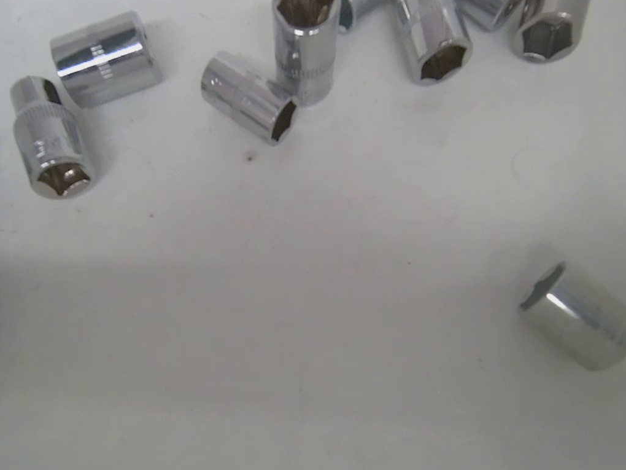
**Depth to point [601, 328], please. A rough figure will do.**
~10 centimetres

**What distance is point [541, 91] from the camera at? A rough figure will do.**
~13 centimetres

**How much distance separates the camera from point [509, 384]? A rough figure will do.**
~10 centimetres

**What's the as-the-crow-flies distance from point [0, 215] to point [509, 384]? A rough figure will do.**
~14 centimetres

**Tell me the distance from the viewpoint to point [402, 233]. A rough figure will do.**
~11 centimetres

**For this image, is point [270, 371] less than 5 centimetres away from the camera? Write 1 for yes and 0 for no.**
0

